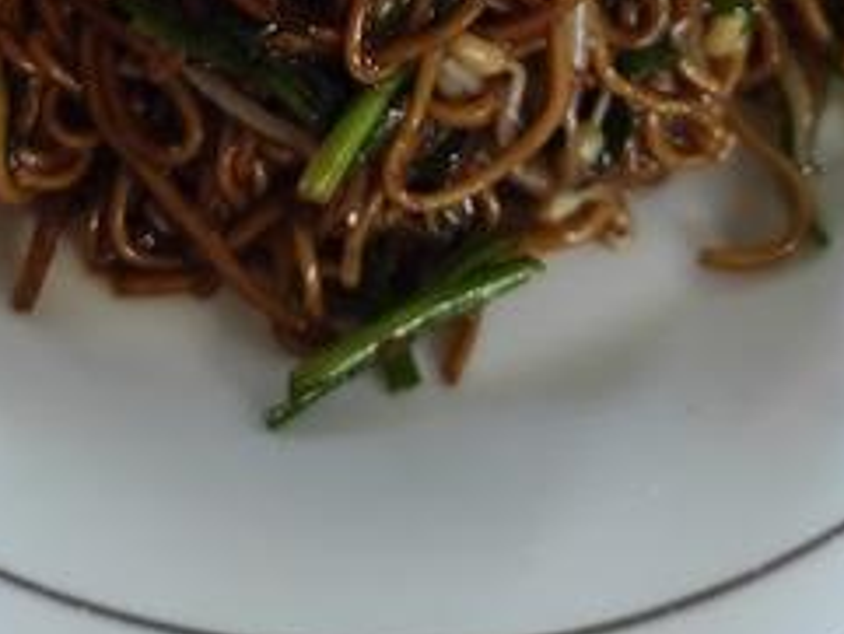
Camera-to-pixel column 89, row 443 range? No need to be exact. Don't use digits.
nineteen inches

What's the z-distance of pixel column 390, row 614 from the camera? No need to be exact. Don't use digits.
eighteen inches

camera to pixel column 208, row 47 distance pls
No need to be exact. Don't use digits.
twenty inches

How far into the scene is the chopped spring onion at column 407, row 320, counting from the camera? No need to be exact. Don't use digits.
nineteen inches

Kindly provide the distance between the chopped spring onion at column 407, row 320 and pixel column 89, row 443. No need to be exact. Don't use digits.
two inches

